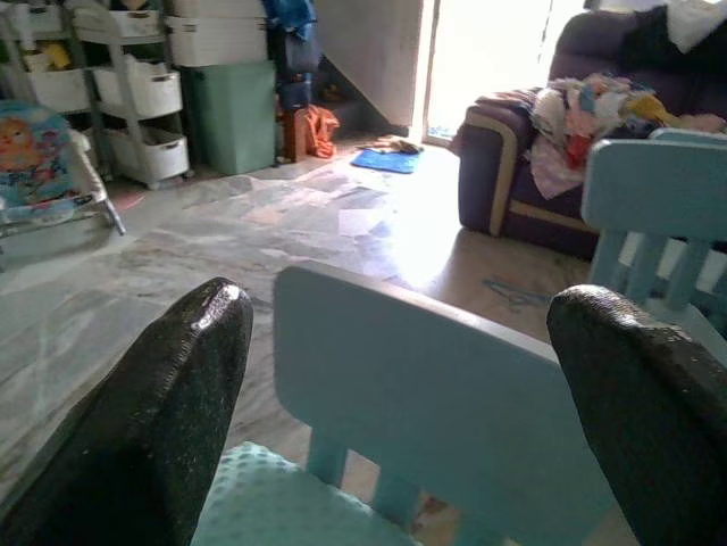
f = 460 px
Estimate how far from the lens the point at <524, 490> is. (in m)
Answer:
Depth: 0.414 metres.
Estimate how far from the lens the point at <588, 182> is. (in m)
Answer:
About 0.991 metres.
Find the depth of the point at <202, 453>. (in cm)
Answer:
7.5 centimetres or so.
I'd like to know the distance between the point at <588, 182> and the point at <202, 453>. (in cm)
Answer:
approx 107.1 centimetres
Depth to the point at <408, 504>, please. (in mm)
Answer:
Estimated at 491 millimetres.
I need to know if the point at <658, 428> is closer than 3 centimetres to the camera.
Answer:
No.
